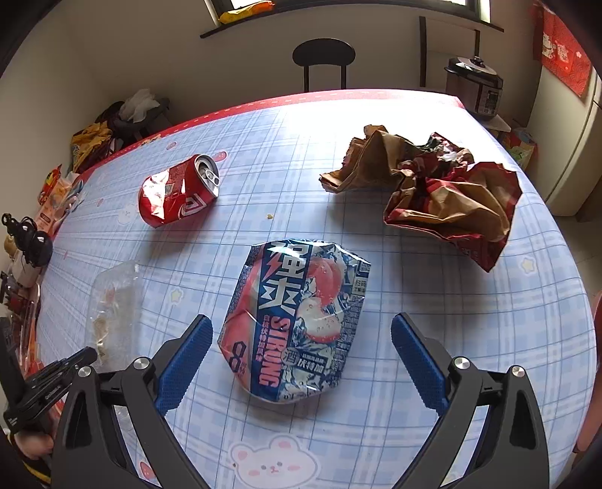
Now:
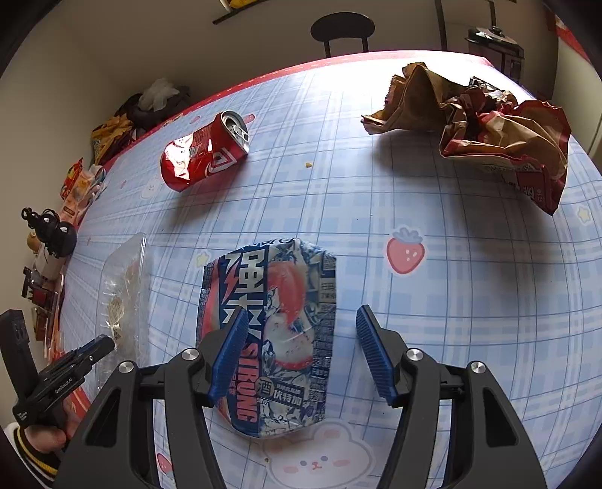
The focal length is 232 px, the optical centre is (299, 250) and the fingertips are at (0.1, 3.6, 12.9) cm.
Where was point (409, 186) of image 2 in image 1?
[356, 244]
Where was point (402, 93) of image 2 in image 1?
[358, 156]
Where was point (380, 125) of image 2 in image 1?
[335, 187]
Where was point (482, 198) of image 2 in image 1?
[422, 256]
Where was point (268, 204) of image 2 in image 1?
[233, 251]
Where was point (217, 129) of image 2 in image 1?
[191, 174]
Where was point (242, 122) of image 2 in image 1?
[214, 165]
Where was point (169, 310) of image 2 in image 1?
[147, 337]
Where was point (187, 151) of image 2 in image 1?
[163, 189]
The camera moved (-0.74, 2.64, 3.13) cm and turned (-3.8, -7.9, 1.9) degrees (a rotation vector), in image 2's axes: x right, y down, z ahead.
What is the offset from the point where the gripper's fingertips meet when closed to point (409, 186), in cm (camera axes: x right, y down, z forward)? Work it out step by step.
In image 1: (356, 244)
Lens distortion: too large to triangulate
Estimated depth ≈ 14.8 cm
Right of the camera ≈ 7.9 cm
Down from the camera ≈ -4.6 cm
Offset = (right, down, depth) - fingertips = (7.9, -4.6, 14.8) - (0.1, 3.6, 12.9) = (7.8, -8.2, 1.9) cm
Between the fingers? no
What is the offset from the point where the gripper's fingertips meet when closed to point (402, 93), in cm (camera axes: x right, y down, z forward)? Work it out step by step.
In image 1: (358, 156)
Lens distortion: too large to triangulate
Estimated depth ≈ 12.9 cm
Right of the camera ≈ 7.5 cm
Down from the camera ≈ -11.6 cm
Offset = (right, down, depth) - fingertips = (7.5, -11.6, 12.9) - (0.1, 3.6, 12.9) = (7.4, -15.2, 0.0) cm
Between the fingers? no
